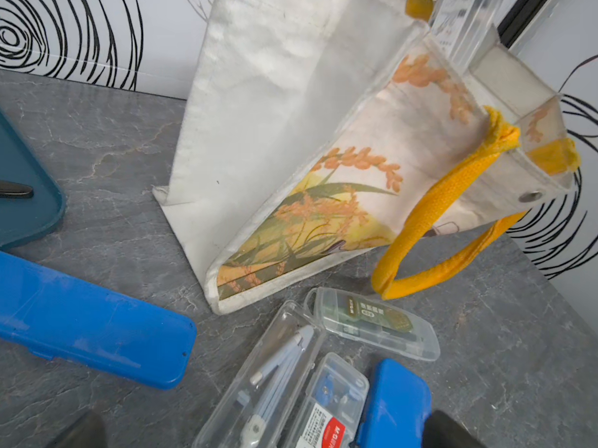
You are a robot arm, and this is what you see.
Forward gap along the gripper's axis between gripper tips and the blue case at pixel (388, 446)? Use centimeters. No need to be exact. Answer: 9 cm
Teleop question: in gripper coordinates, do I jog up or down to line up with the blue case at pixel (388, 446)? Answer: Down
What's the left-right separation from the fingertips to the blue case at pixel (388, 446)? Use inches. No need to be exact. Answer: Right: 4 in
